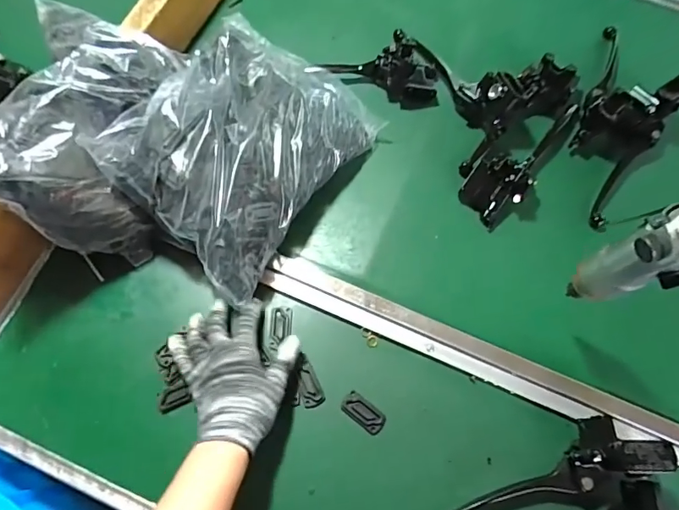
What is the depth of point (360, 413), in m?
0.50
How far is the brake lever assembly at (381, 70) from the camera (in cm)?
63.7
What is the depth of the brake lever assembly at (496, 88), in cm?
63.4
